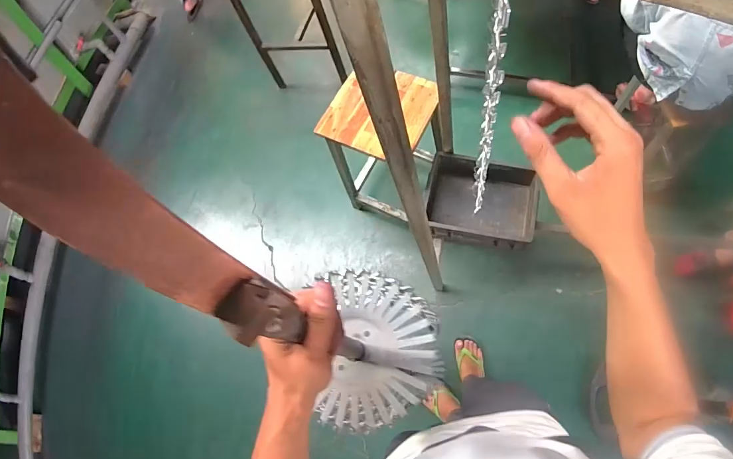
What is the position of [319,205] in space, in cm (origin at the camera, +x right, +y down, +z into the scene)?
(-21.1, -10.2, 180.7)

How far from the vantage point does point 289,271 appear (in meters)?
1.725

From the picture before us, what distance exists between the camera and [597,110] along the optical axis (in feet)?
0.804

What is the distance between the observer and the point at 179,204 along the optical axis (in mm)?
1954

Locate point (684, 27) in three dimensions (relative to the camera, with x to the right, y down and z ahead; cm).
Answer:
(78.7, -49.1, 69.5)

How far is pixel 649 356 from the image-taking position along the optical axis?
292 mm

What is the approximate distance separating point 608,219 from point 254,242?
1684 millimetres

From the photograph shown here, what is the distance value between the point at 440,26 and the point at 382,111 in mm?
455

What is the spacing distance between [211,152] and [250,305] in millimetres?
1983

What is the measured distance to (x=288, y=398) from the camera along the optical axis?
331 mm

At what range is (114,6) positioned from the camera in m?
2.341

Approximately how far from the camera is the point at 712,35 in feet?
2.115

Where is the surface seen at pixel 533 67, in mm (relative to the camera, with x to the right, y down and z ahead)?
(739, -722, 1614)

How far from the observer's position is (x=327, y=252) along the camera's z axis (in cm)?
173.7

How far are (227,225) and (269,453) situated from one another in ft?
5.351

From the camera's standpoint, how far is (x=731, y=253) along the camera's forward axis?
3.809 ft
